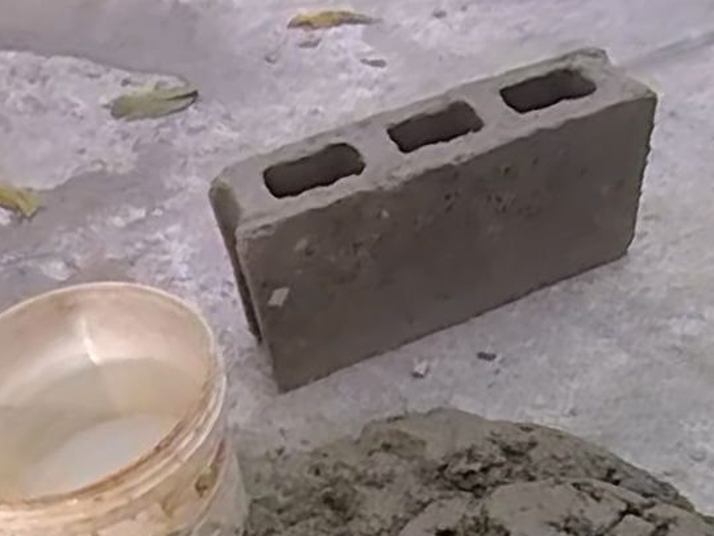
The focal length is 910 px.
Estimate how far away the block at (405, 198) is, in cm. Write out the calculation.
Edge pixels: (236, 287), (654, 123)
True size ≈ 41.4 cm
Size in the image = √((654 − 236)² + (287 − 123)²) = 449 px
Distance from the camera = focal length × true size ÷ size in the image = 910 × 41.4 ÷ 449 = 83.9 cm
